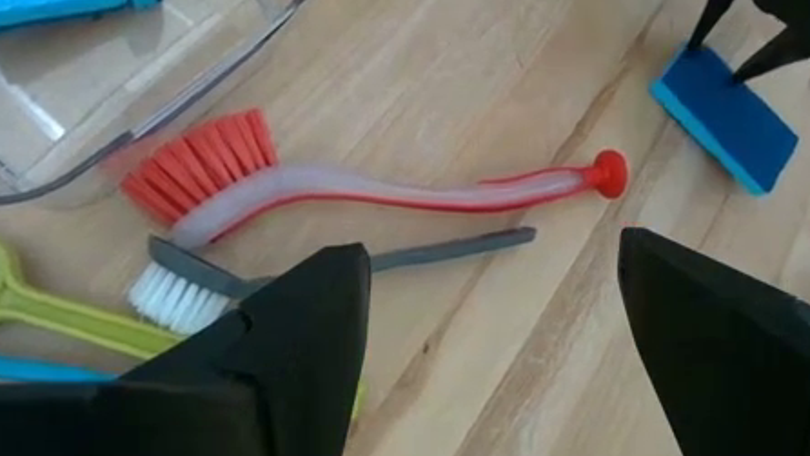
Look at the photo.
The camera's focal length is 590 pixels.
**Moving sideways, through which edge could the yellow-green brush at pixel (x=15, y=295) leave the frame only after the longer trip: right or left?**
right

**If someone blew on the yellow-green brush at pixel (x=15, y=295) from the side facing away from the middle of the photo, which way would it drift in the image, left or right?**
right

